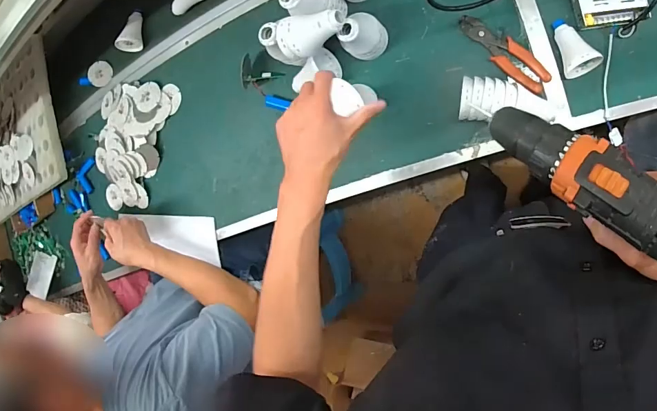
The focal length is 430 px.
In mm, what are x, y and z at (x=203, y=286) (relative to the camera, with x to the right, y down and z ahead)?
(-249, 151, 790)

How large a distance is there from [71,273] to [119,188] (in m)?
0.47

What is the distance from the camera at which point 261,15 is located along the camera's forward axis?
2.397ft

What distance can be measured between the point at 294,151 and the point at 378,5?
1.119ft

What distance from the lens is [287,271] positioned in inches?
18.04

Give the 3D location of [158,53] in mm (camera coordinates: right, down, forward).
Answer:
(-392, -319, 838)

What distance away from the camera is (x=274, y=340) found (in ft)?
1.43

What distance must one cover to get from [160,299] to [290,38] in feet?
2.00

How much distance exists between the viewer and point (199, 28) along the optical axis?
789 millimetres

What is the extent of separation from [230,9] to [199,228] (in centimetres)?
43.8

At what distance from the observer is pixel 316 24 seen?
546mm

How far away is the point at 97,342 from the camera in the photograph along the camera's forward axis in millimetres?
741

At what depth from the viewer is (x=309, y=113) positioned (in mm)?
497

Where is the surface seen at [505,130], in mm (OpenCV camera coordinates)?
(137, -60, 309)

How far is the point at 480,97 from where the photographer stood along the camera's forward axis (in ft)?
1.85

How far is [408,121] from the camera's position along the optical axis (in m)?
0.66
